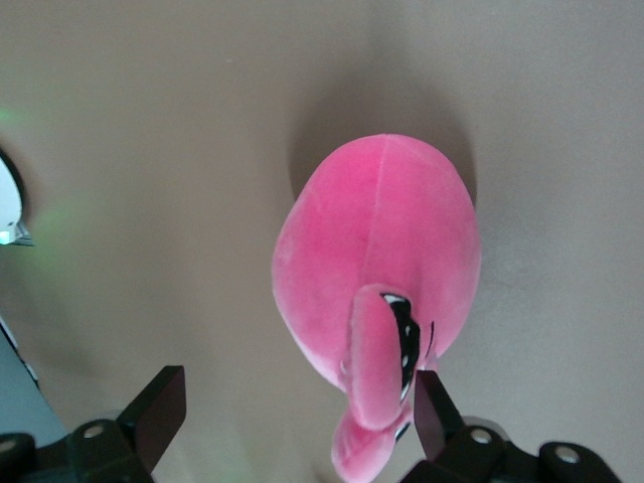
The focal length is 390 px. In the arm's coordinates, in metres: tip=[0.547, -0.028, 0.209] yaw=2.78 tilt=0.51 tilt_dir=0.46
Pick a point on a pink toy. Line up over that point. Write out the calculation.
Pink toy: pixel (377, 262)
Spot straight below the gripper: (340, 321)
Error right in the image ≈ 0.016 m
Error up in the image ≈ 0.034 m
Image right, in the arm's axes = (cos(yaw), sin(yaw)) = (cos(2.78), sin(2.78)) = (-0.935, 0.354)
Image up, in the arm's axes = (-sin(yaw), cos(yaw)) = (-0.354, -0.935)
Move = error right · image right + error up · image up = 0.016 · (-0.935, 0.354) + 0.034 · (-0.354, -0.935) = (-0.027, -0.026) m
New position = tip + move = (0.547, -0.028) + (-0.027, -0.026) = (0.520, -0.054) m
Distance to move = √((-0.027)² + (-0.026)²) = 0.037 m
Lined up before the move (within 0.02 m)? 0.037 ≥ 0.02, so no
